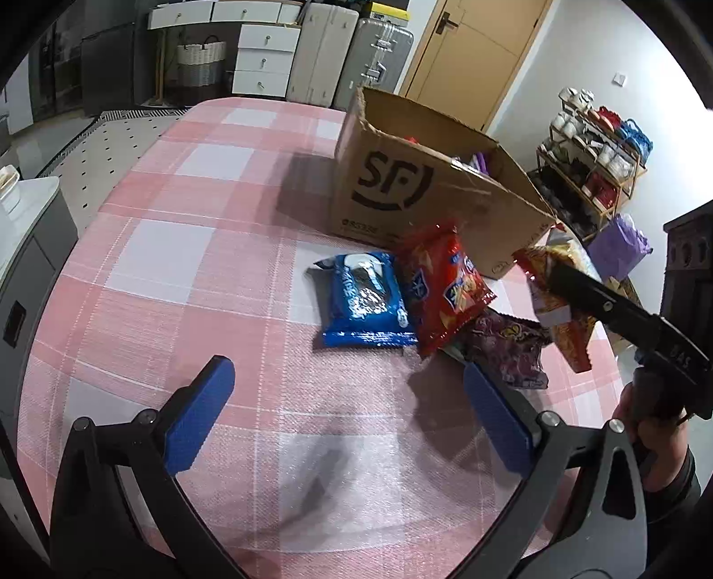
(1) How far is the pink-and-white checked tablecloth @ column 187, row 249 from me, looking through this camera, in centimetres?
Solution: 18.9 centimeters
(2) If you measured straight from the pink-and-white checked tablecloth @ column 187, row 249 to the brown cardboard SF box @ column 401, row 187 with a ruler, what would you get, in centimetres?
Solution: 17.5 centimeters
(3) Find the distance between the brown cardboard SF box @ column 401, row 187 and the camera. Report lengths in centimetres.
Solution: 19.5 centimeters
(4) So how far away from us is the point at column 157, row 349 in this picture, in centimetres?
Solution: 14.0 centimeters
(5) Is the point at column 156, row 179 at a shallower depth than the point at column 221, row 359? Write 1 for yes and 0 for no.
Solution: 0
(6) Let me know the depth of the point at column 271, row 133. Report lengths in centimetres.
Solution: 33.3 centimeters
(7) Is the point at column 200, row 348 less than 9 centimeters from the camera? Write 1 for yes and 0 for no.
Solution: 0
